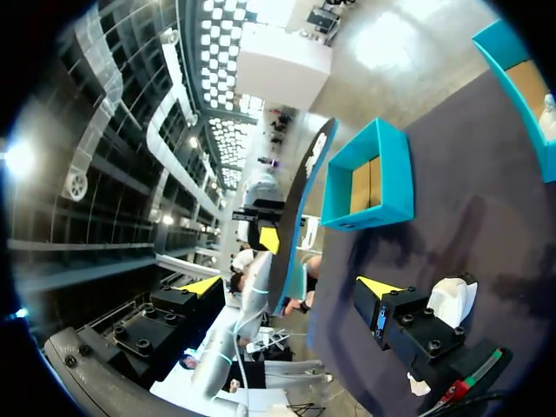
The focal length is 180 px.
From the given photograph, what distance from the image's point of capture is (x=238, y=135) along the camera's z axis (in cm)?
764.3

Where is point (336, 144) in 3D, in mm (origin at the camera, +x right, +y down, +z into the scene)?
(843, -1257, 3099)

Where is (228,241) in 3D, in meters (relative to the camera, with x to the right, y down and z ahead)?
(-2.638, 1.177, 7.514)

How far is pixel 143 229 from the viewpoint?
5118 mm

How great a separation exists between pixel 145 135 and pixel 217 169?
4.12 metres

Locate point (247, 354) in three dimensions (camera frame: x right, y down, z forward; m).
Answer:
(-0.838, 2.724, 2.716)

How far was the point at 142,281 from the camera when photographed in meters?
4.74

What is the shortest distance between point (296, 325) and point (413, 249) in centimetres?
323.9

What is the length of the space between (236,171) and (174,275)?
5634 millimetres

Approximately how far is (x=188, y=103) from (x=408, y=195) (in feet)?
27.83

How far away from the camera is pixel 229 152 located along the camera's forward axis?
7.91 metres

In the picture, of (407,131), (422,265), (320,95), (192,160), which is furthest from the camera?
(192,160)

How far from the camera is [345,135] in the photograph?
9.183 feet

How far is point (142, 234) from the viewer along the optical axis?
16.504ft

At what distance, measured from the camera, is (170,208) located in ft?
21.25

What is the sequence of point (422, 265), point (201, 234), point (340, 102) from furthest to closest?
point (201, 234) > point (340, 102) > point (422, 265)

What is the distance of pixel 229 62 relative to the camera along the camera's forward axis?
4675mm

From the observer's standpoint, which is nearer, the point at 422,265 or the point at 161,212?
the point at 422,265

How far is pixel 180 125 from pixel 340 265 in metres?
8.13

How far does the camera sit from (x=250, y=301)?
60.8 cm

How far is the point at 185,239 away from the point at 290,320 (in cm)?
687.9

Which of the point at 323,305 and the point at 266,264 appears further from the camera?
the point at 323,305

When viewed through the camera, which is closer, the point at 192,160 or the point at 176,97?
the point at 176,97
